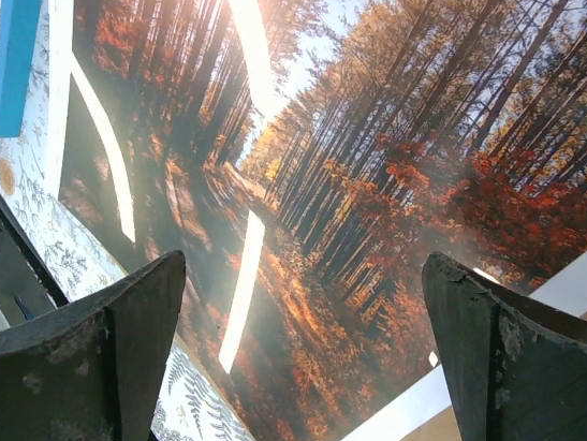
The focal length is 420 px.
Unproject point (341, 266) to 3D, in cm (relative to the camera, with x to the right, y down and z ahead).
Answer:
(2.4, 2.3, 21.1)

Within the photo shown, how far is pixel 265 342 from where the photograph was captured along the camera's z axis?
25.4 centimetres

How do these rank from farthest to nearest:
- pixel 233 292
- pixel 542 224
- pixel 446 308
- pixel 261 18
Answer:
pixel 233 292 > pixel 261 18 > pixel 542 224 > pixel 446 308

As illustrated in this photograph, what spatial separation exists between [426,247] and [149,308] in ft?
0.388

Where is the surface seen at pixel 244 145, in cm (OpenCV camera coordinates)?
(-2.7, -4.2, 23.3)

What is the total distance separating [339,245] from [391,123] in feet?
0.210

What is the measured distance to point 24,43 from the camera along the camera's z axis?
360mm

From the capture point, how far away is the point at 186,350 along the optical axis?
1.017 feet

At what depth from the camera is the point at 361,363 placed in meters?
0.216

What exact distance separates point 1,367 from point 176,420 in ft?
1.027

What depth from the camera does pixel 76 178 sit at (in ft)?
1.172

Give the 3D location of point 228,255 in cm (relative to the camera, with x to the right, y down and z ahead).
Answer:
(-4.0, 2.2, 25.9)

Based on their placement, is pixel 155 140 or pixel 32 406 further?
pixel 155 140

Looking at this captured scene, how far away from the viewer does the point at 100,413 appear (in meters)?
0.092

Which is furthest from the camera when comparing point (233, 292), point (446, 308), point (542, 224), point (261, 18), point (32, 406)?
point (233, 292)

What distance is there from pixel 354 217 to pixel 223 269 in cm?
10.1

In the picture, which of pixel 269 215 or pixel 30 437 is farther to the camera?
pixel 269 215

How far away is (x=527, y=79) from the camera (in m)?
0.146

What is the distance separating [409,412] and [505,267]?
0.299 ft

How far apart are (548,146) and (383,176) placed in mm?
66

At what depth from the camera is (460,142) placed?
16.4 cm

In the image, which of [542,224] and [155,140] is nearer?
[542,224]

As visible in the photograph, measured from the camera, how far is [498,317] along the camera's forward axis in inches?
3.59
